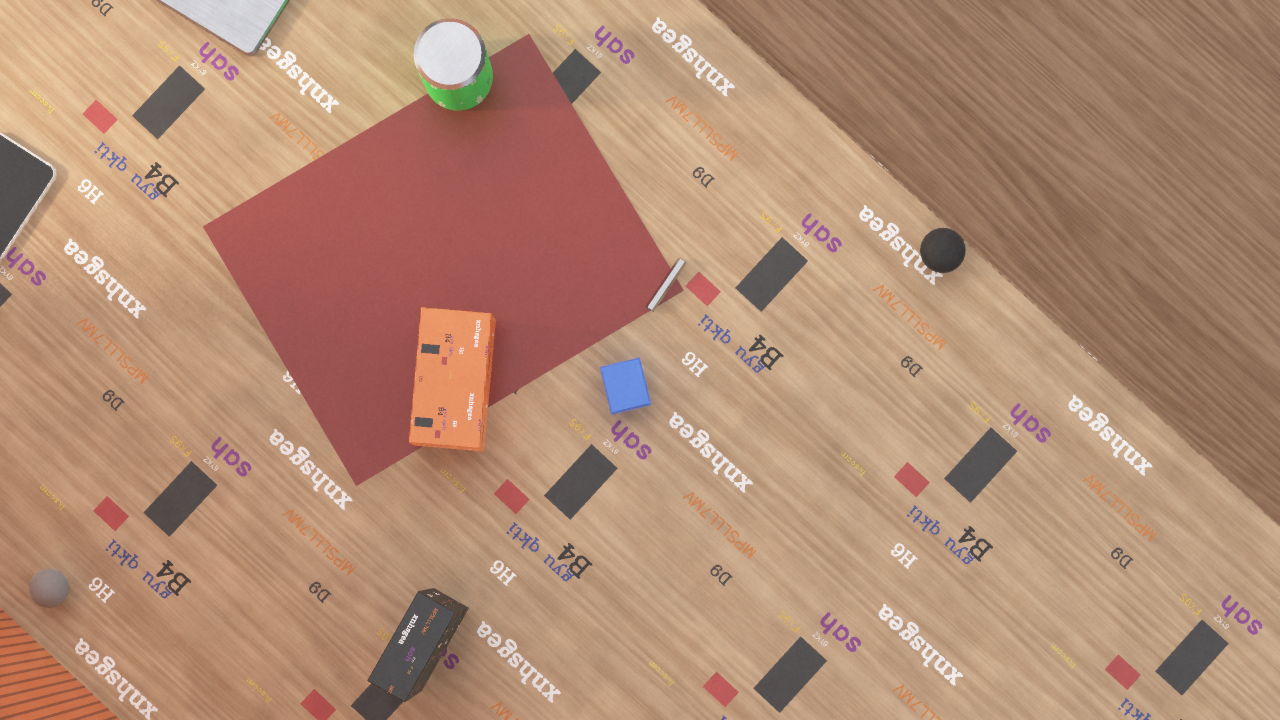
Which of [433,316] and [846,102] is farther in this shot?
[846,102]

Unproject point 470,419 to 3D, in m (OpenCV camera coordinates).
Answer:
(-0.156, 0.055, 2.404)

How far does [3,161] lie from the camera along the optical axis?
2.487 m

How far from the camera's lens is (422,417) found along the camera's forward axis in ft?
7.886

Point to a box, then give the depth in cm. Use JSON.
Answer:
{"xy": [452, 379], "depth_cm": 240.6}

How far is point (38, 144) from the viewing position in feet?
8.190

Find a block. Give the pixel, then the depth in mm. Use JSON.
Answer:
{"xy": [625, 386], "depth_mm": 2456}

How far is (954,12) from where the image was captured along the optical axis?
321.7cm

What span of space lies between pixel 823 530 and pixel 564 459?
0.254 meters

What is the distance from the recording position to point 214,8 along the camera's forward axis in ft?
8.182

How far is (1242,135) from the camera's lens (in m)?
3.207

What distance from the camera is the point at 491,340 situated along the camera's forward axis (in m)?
2.442

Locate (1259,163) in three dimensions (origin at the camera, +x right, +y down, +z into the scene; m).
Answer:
(0.760, -0.241, 3.204)

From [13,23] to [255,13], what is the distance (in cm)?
23.4

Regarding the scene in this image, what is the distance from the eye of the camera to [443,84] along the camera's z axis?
2.377 m

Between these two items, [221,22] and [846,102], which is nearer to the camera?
[221,22]

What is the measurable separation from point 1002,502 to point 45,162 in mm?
965

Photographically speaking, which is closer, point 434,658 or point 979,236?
point 434,658

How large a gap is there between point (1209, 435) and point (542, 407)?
105.4 cm
